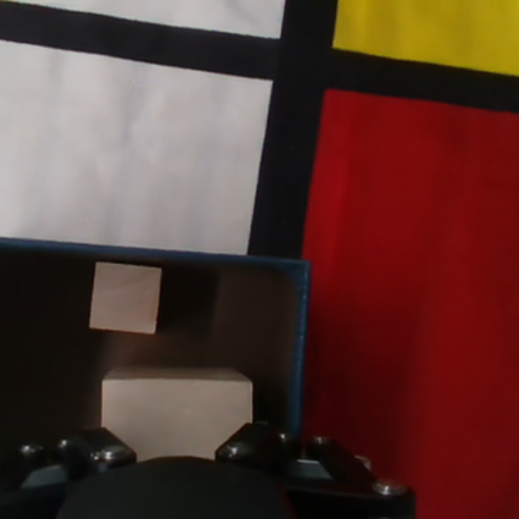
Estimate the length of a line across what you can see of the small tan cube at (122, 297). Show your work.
Actual size: about 3.0 cm
Edge pixels: (93, 294), (159, 301)
Apparent size = sqrt((159 - 93)^2 + (301 - 294)^2) = 66 px
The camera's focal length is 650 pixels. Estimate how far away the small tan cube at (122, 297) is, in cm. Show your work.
Depth = focal length * actual size / apparent size = 650 * 3.0 / 66 = 29.5 cm
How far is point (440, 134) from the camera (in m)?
0.331
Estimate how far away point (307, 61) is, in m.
0.332
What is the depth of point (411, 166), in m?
0.329
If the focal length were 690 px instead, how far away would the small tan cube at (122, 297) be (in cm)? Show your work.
Depth = focal length * actual size / apparent size = 690 * 3.0 / 66 = 31.4 cm
